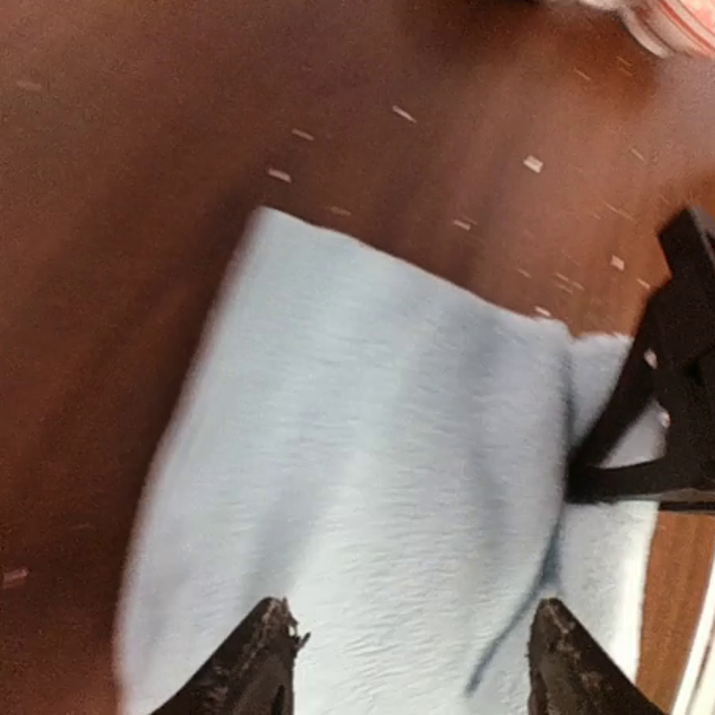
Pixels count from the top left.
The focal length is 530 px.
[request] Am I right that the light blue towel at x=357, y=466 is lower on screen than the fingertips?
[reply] no
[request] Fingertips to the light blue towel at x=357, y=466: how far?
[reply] about 74 millimetres
